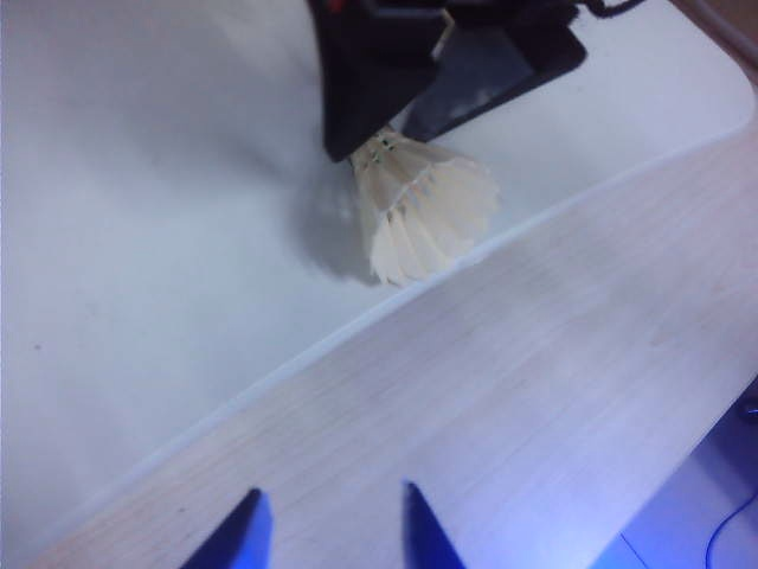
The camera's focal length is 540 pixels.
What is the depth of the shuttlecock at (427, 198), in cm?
24.7
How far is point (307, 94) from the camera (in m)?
0.282
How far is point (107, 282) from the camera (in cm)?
21.3
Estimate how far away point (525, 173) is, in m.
0.295
